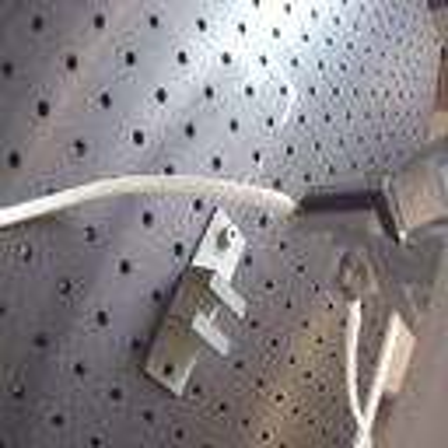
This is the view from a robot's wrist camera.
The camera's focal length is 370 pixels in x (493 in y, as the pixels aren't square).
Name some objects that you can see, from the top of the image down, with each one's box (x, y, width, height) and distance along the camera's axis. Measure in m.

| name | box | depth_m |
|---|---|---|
| silver metal bracket | [144, 210, 101, 186] | 0.210 |
| white rope | [350, 312, 49, 136] | 0.395 |

